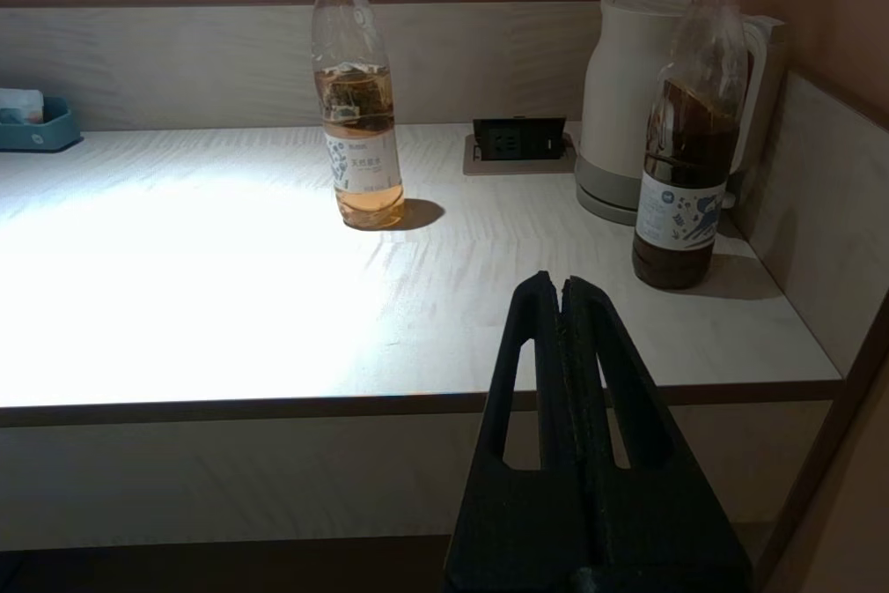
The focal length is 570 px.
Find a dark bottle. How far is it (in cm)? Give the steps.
Position in the image: (702, 80)
Edge pixels: (647, 136), (734, 149)
Size in the image = √((734 − 647)² + (149 − 136)²) = 88 px
Real size ≈ 6.2 cm
Distance = focal length × real size ÷ size in the image = 570 × 6.2 ÷ 88 = 40.2 cm
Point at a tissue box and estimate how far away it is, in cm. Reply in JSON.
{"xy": [33, 137], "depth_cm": 69.7}
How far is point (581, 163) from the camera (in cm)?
57.5
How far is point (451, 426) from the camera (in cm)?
39.3
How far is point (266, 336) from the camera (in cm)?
42.5
